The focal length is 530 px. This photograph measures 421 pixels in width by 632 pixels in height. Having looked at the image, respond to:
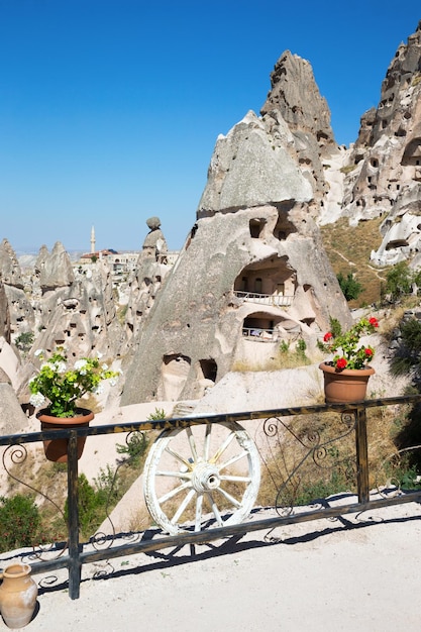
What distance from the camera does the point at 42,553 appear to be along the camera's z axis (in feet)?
12.4

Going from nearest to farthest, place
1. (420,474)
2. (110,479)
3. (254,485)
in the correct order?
(254,485), (420,474), (110,479)

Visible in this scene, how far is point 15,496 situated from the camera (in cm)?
1020

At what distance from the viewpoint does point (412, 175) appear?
36.8m

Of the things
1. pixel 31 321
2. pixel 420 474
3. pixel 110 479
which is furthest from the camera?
pixel 31 321

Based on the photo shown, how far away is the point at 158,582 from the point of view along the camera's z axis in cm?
305

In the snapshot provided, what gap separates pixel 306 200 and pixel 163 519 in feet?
48.0

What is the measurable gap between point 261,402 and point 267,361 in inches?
96.3

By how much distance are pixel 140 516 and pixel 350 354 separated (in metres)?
3.66

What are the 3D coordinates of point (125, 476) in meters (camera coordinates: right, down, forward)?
(-1.70, 3.22, 10.67)

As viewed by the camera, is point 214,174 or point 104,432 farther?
point 214,174

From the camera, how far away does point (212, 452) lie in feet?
30.7

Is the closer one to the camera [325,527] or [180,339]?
[325,527]

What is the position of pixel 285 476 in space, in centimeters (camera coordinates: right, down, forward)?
(100, 214, 710)

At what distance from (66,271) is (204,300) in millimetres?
16724

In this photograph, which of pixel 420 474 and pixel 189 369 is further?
pixel 189 369

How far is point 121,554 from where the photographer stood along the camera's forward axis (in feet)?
9.93

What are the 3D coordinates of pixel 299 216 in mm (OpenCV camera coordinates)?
(2792, -3125, 16688)

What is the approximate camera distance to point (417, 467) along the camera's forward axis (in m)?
5.36

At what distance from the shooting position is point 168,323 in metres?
15.5

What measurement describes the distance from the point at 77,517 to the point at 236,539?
1.18 m

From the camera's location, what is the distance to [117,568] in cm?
322

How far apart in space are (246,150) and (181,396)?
25.2 ft
